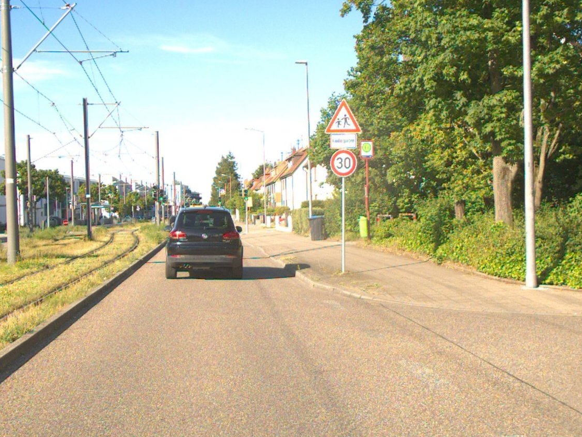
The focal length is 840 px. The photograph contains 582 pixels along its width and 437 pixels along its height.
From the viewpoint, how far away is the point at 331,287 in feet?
54.0

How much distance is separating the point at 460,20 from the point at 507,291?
5.81m

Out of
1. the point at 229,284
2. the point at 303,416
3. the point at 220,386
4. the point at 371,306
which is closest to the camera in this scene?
the point at 303,416

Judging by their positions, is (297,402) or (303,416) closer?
(303,416)

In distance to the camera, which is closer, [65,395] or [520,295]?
[65,395]

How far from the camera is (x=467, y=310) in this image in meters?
13.6

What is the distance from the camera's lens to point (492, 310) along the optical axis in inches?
529

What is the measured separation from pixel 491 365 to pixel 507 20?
10.4 metres

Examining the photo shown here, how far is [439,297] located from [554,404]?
7703 mm

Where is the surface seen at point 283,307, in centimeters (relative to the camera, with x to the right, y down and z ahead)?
(-13, 140, 1391)

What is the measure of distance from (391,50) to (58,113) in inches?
949

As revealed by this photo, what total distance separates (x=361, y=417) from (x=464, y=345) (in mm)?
3781

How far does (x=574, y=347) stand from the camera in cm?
992

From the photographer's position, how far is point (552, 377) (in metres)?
8.12

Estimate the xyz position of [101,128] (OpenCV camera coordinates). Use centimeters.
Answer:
(-993, -449, 4340)

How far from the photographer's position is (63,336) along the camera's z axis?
10.6 metres

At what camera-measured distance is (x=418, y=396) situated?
7.32m

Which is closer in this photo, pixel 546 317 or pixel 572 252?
pixel 546 317

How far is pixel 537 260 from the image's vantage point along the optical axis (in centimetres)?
1577

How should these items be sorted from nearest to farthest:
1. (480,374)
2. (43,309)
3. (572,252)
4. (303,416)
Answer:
(303,416) < (480,374) < (43,309) < (572,252)

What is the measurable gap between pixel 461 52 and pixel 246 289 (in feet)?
21.2

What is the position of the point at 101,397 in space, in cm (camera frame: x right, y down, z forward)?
(-163, 146, 713)

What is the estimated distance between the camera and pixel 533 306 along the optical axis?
45.1ft
